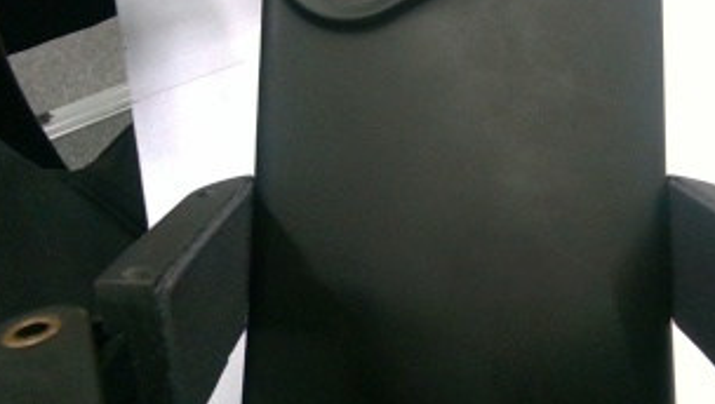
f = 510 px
Q1. depth of the case @ (457, 132)
(in cm) Just the number.
A1. 7.7

Q2. how far the case @ (457, 132) from the spot at pixel (125, 198)
(in cm) Just the number.
A2. 30.7

Q3. Find the distance between the spot at pixel (168, 76) and the camera. (in cm) Just the number.
A3. 30.7

Q4. Is the spot at pixel (125, 198) at less than 26 centimetres from the camera? (Y/N)
A4. N

Q5. Report the depth value at the spot at pixel (410, 52). (in cm) Just the number.
A5. 7.8

Q6. What's the depth to the spot at pixel (560, 229)? (in cm) Just the number.
A6. 7.5

